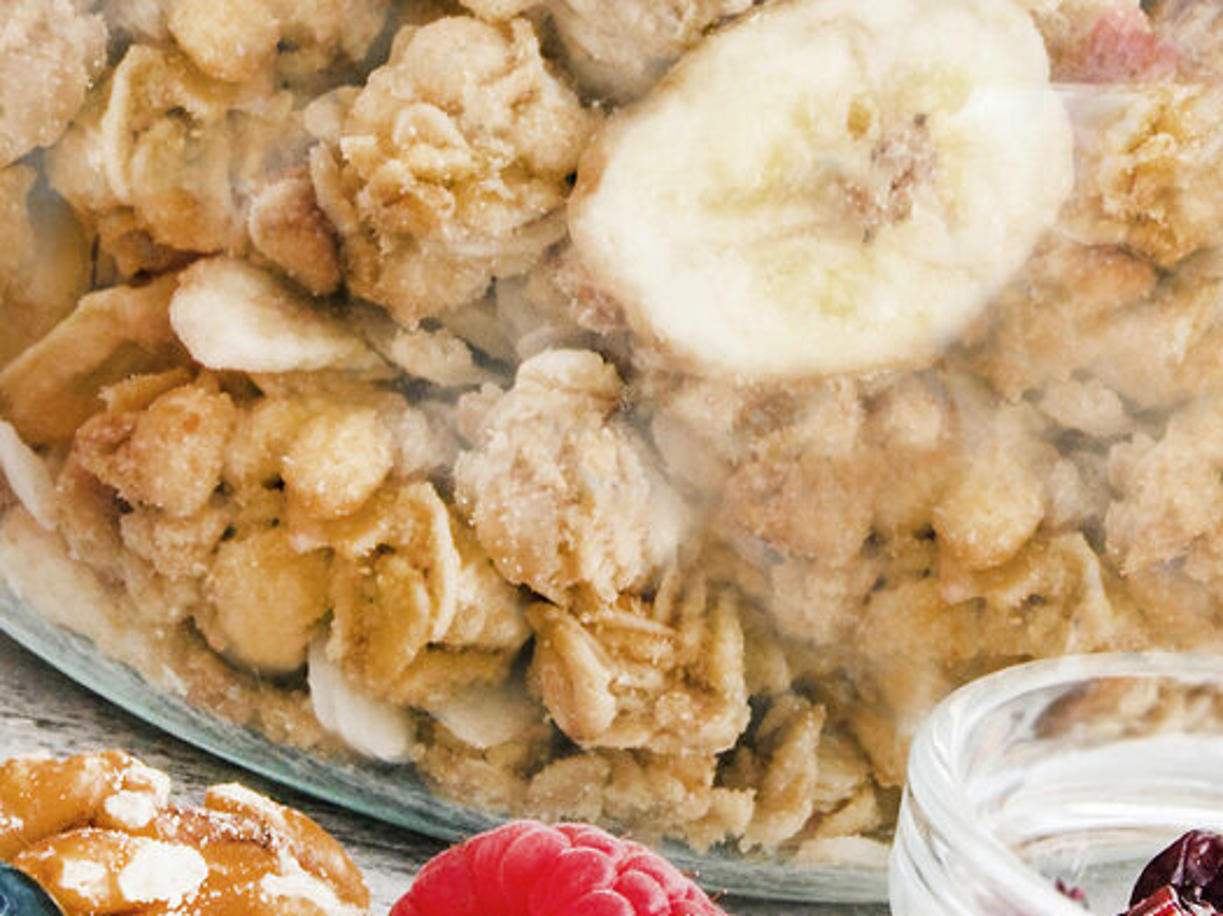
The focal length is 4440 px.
For the halved banana at (830, 178), is its width over 1 cm? Answer yes or no. -> Yes.
Give me the depth of the halved banana at (830, 178). In centimetres, please. -> Roughly 27.3 cm.
